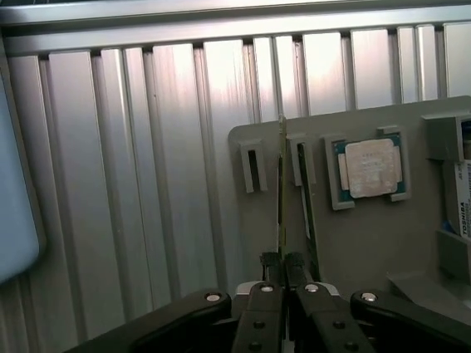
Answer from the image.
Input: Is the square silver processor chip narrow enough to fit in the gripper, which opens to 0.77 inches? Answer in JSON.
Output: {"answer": false}
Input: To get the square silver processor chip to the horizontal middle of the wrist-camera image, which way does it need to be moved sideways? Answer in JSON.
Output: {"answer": "left"}
